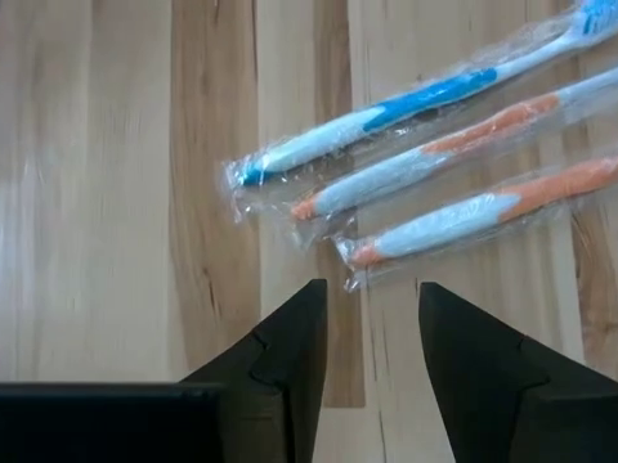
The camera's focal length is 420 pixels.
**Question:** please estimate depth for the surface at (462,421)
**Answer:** It's about 7.8 cm away.

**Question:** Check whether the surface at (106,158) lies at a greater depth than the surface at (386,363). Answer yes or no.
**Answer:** yes

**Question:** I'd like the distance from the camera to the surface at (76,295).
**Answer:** Its depth is about 20.1 cm.

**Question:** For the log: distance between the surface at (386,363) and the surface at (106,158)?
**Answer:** Estimated: 16.2 cm.

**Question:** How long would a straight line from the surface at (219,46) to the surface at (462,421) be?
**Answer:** Roughly 19.1 cm.

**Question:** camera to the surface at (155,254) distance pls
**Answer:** 19.6 cm, roughly.

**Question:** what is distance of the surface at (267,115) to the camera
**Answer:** It's roughly 19.4 cm from the lens.

